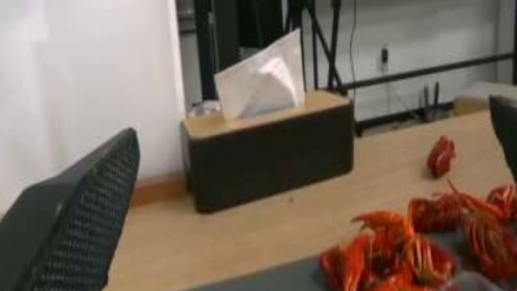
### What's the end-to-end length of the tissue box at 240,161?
0.229m

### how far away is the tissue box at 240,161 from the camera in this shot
0.534m

